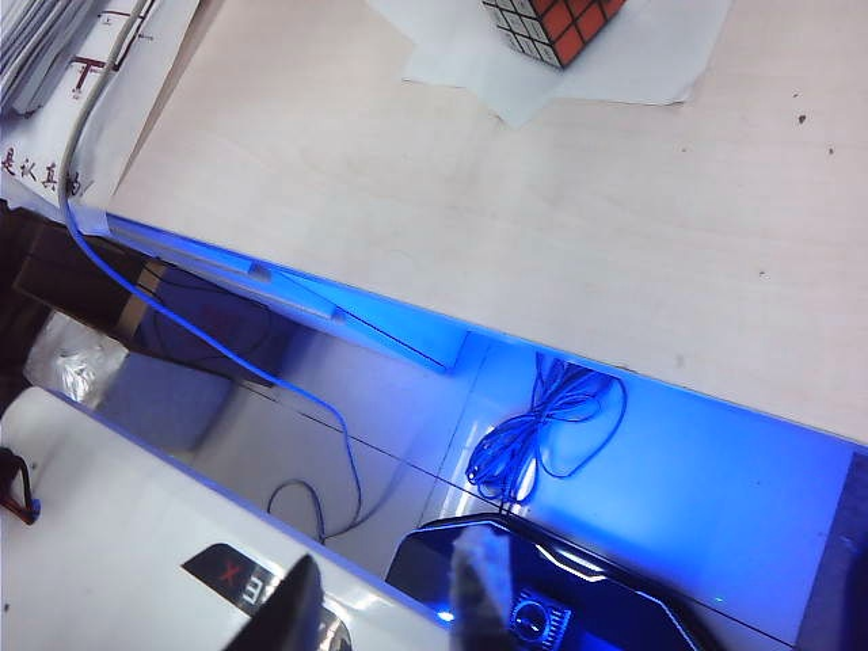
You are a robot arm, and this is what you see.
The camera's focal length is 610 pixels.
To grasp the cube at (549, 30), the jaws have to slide right.
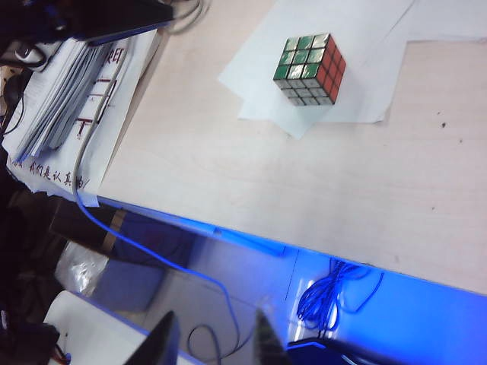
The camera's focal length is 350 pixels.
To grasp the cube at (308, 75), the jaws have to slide right.
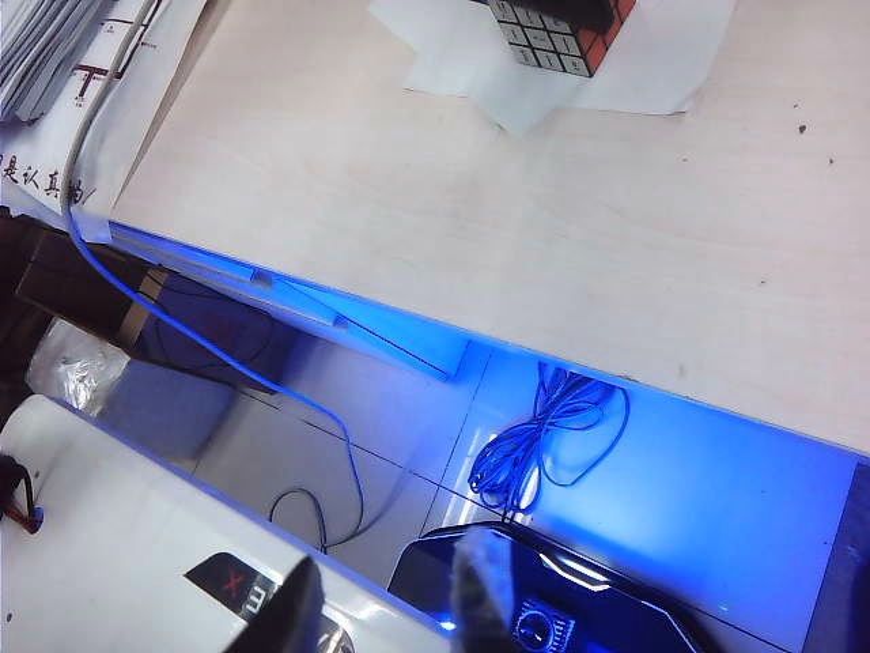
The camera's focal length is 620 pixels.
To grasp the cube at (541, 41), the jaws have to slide right.
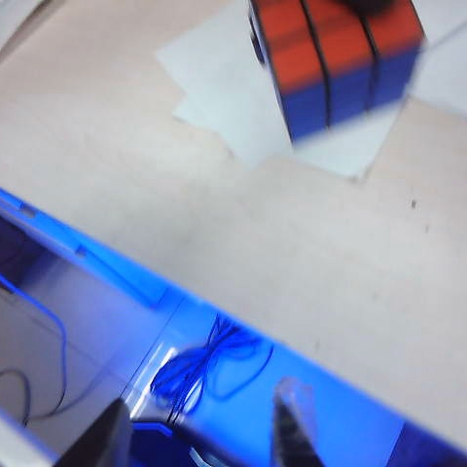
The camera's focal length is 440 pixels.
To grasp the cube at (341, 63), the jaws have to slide right.
